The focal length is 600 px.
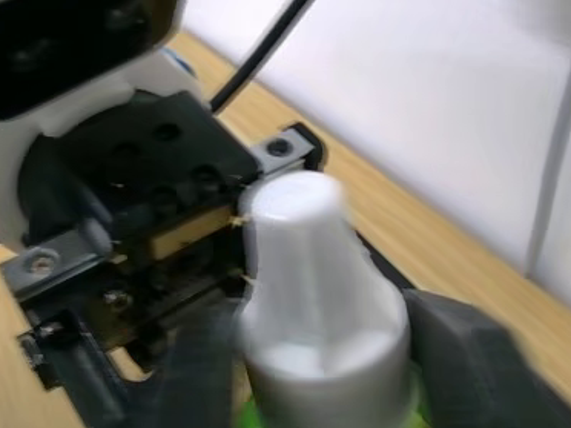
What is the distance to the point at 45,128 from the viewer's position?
0.431 ft

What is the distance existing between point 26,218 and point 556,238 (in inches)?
11.16

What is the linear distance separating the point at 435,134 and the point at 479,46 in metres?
0.074

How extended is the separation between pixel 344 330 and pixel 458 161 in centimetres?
31.1

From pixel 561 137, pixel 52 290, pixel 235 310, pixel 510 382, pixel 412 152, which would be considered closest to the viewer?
pixel 510 382

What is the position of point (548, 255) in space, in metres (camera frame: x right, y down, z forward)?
(0.149, 0.024, 0.341)

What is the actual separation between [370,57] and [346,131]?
0.250ft

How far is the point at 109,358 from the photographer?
11.9 centimetres

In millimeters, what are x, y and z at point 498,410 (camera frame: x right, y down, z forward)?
(23, 22, 65)

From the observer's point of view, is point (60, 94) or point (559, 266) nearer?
point (60, 94)

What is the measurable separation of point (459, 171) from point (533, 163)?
61 millimetres

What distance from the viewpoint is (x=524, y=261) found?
1.175ft

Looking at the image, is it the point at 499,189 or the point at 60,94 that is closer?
the point at 60,94

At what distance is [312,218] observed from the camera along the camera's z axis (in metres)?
0.079

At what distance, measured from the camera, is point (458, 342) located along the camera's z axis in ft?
0.242

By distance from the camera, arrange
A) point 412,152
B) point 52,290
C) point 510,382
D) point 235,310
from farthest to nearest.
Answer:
1. point 412,152
2. point 52,290
3. point 235,310
4. point 510,382

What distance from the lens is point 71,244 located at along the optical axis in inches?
4.80

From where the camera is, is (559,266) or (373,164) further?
(373,164)

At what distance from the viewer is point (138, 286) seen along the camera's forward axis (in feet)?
0.429

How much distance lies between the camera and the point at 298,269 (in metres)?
0.081

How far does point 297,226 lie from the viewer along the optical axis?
7.9cm

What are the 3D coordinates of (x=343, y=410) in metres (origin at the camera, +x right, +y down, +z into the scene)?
(0.009, 0.029, 0.087)

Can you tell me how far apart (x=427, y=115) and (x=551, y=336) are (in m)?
0.152
